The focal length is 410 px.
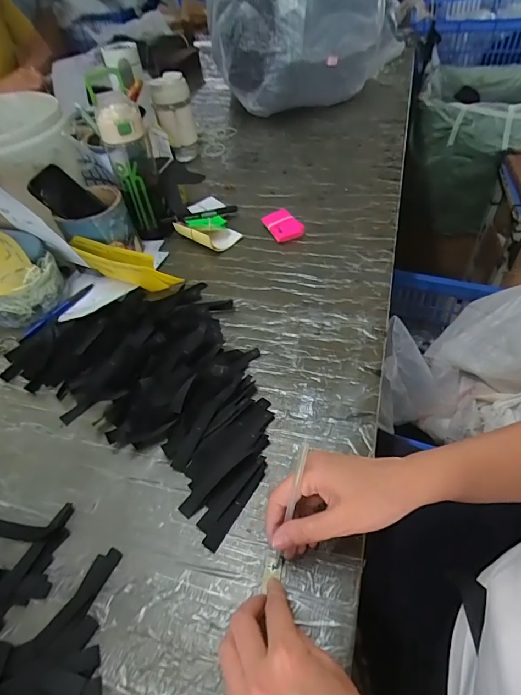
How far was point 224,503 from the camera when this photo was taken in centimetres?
39.9

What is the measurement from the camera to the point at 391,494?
321 millimetres

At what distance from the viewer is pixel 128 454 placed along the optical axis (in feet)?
1.464

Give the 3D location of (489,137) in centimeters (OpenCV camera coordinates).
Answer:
(69.9, -64.0, 124.5)

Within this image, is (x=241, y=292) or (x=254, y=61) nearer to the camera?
(x=241, y=292)

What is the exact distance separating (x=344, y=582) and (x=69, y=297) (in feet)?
1.772

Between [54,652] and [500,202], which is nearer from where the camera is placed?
[54,652]

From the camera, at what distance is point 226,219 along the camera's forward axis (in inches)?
27.90

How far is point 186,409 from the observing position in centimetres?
46.3

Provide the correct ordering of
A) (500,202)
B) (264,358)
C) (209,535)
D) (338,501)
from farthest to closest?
1. (500,202)
2. (264,358)
3. (209,535)
4. (338,501)

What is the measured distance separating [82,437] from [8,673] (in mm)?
213

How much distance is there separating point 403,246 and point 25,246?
1.385 m

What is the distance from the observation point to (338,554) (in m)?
0.358

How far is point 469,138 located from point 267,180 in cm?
85.8

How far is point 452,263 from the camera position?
1644 millimetres

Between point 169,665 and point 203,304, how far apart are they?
0.416m

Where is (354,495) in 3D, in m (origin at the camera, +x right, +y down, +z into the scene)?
(0.074, 0.116, 0.321)

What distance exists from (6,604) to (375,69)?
4.333 ft

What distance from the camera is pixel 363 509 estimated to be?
0.320 metres

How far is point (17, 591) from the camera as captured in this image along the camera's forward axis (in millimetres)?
362

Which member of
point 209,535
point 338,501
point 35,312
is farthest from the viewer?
point 35,312

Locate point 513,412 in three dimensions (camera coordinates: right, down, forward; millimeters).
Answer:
(327, 84, 528)
